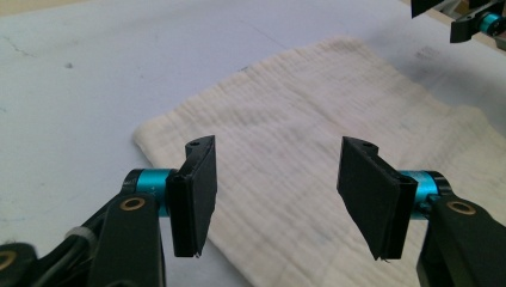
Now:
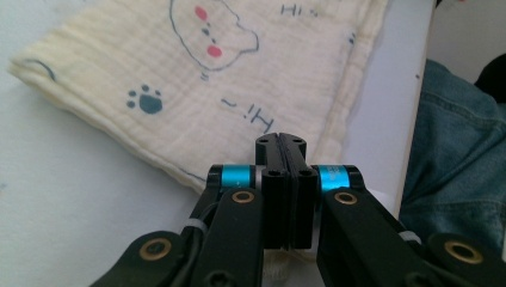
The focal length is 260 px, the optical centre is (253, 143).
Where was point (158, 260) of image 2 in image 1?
on the gripper
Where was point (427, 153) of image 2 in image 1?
out of view
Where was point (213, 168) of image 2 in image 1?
on the gripper
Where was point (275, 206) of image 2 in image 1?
moved
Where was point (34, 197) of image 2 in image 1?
out of view
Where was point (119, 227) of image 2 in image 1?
out of view
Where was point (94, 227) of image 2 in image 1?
out of view
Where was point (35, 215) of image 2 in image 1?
out of view
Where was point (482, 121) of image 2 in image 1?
out of view
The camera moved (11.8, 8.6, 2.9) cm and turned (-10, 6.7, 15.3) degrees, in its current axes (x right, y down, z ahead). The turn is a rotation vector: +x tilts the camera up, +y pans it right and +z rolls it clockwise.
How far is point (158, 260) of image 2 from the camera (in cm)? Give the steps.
In image 1: it moves with the camera, so can't triangulate
Depth: about 5.3 cm
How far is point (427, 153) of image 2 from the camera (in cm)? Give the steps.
In image 1: out of view, so can't triangulate
Depth: about 26.4 cm
